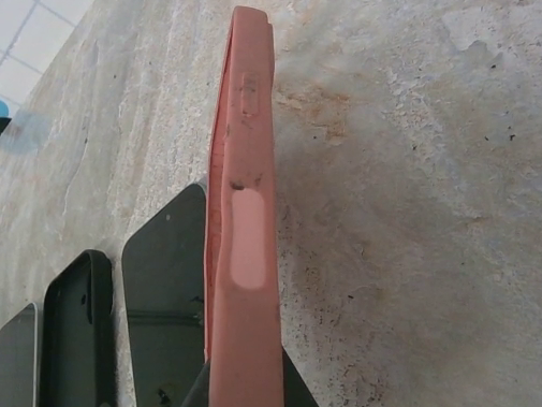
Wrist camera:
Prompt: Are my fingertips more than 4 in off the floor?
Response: no

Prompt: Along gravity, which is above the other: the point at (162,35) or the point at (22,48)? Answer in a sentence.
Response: It's the point at (22,48).

